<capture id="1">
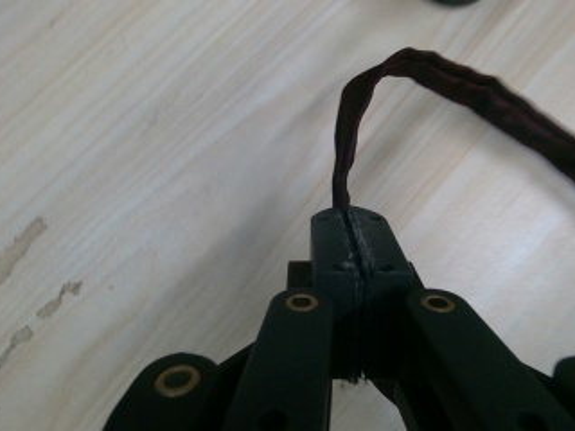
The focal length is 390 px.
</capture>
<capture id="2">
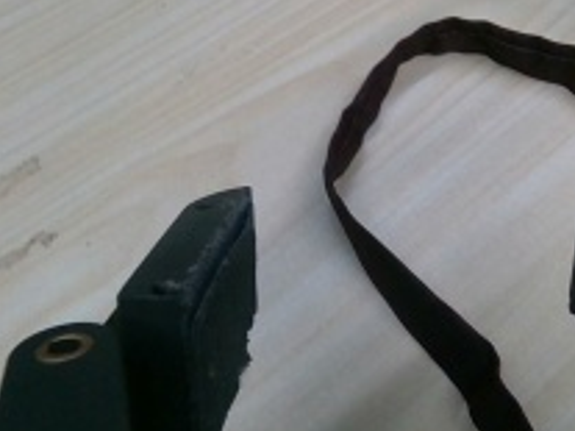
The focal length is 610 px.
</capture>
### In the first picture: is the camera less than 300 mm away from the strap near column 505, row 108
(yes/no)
yes

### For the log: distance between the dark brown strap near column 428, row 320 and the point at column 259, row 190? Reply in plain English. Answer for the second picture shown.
I get 62 mm.

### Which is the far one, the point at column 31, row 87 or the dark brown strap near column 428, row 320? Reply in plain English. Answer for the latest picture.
The point at column 31, row 87 is deeper.

